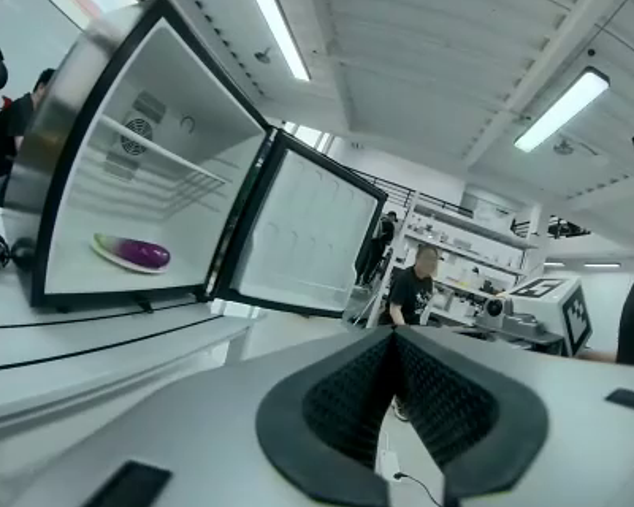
depth at the surface at (x=224, y=22): 7.4 feet.
the surface at (x=295, y=202) distance from viewpoint: 2.1 feet.
the surface at (x=536, y=216) z distance from camera: 8.3 feet.
the surface at (x=433, y=186) range from camera: 11.2 feet.
closest to lens, the surface at (x=370, y=24) or the surface at (x=260, y=244): The surface at (x=260, y=244).
estimated 3D distance, the surface at (x=260, y=244) to the surface at (x=295, y=202): 0.5 feet.
the surface at (x=355, y=0) camera depth: 4.3 feet.
Distance (the surface at (x=355, y=0), the surface at (x=433, y=186)): 9.4 feet.
